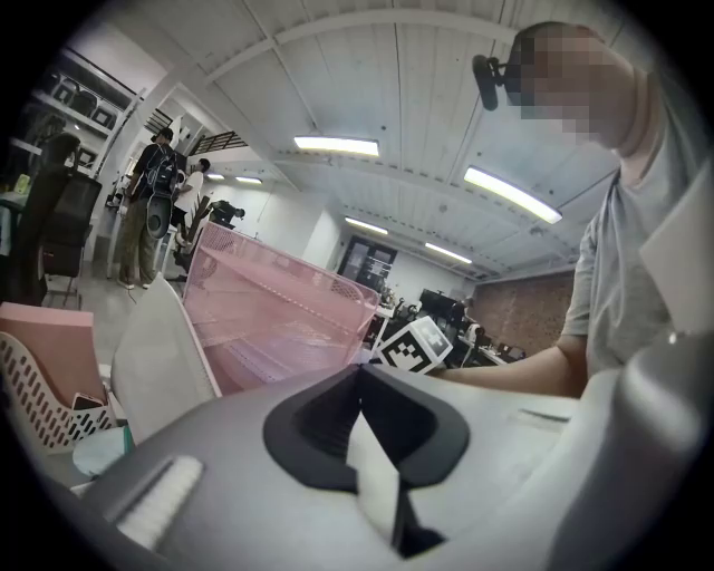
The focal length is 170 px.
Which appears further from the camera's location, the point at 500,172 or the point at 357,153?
the point at 357,153

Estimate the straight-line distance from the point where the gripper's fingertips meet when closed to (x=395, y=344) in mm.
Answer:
116

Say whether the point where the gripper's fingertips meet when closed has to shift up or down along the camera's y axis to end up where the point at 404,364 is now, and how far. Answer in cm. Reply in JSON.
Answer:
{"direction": "down", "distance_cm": 5.0}

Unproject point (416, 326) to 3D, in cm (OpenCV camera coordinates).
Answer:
(7.7, 5.7, 21.3)

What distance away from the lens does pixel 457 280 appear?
15.100ft

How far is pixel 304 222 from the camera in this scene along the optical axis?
401.3 centimetres

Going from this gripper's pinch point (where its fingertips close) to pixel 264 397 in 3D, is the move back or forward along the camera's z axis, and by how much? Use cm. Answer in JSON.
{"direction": "back", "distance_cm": 5.2}

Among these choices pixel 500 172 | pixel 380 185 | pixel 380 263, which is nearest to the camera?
pixel 500 172

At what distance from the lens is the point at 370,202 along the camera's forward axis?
12.461 feet

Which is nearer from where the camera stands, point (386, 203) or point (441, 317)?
point (386, 203)

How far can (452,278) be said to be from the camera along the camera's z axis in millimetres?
4628

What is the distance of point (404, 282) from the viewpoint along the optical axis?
4.820m

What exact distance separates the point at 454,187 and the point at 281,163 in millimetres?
3351

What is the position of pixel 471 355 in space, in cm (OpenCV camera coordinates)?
(218.0, 138.8, 276.2)

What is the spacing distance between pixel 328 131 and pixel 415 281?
163.41 inches

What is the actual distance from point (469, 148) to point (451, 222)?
6.187 feet

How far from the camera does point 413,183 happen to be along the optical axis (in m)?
2.269

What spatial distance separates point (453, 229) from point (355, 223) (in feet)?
8.487

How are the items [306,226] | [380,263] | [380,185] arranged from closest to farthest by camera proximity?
[380,185] → [306,226] → [380,263]

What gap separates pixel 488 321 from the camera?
3.733 meters

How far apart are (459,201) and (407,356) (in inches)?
107.77

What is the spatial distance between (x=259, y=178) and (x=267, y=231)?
1554 mm

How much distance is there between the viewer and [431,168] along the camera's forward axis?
6.622ft

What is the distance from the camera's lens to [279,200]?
4.235 metres

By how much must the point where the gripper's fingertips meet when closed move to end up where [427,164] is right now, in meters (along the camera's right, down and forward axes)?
(0.955, -1.726, 1.852)

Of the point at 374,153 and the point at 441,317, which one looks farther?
the point at 441,317

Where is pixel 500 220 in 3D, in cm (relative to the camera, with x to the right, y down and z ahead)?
(213.7, -96.4, 200.7)
